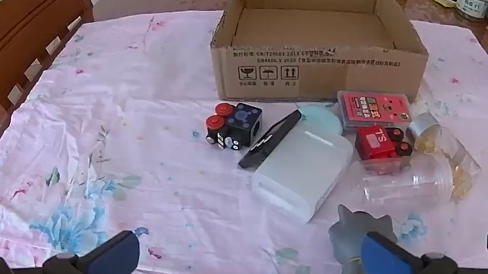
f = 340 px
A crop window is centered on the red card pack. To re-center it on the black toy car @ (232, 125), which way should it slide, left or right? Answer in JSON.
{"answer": "left"}
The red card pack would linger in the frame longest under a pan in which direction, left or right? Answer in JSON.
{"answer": "right"}
